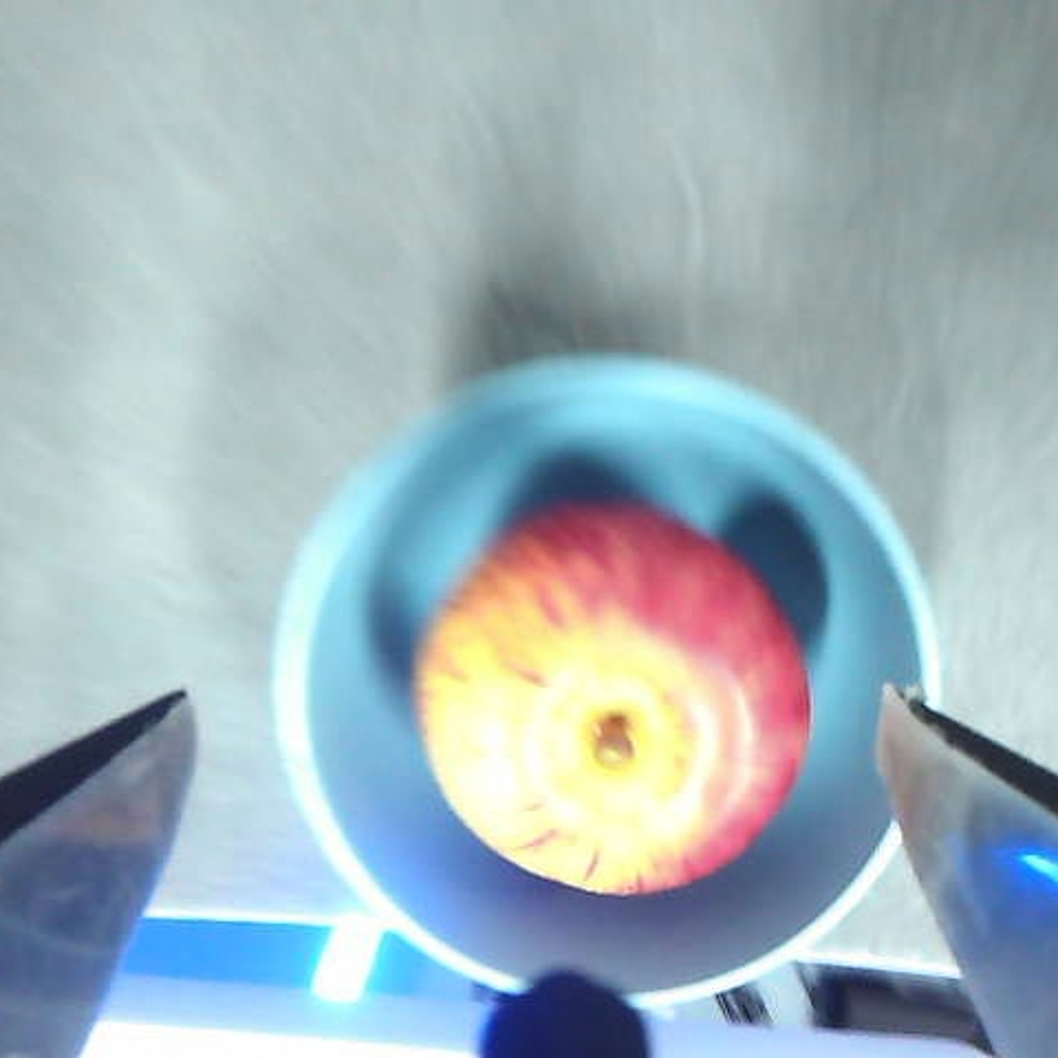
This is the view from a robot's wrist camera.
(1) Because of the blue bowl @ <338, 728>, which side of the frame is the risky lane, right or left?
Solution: left
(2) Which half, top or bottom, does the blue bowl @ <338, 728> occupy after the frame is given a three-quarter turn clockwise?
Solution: bottom
